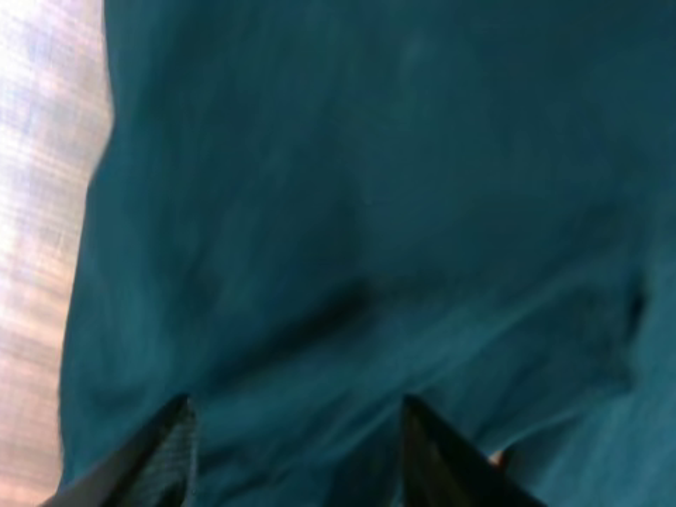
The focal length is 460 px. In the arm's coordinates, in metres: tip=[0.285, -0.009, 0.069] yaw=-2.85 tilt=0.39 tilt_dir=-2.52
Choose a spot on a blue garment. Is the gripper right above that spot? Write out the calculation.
Blue garment: at (420, 192)
Spot straight below the gripper: (216, 273)
Gap right in the image: about 0.086 m
Gap up in the image: about 0.025 m
Image right, in the arm's axes = (cos(yaw), sin(yaw)) = (cos(-2.85), sin(-2.85)) = (-0.958, -0.287)
Image up, in the arm's axes = (-sin(yaw), cos(yaw)) = (0.287, -0.958)
Move = gap right * image right + gap up * image up = 0.086 * (-0.958, -0.287) + 0.025 * (0.287, -0.958) = (-0.075, -0.049) m
New position = tip + move = (0.285, -0.009) + (-0.075, -0.049) = (0.210, -0.058) m
Distance to move = sqrt((-0.075)^2 + (-0.049)^2) = 0.090 m
Lined up (within 0.02 m)? 0.090 >= 0.02, so no
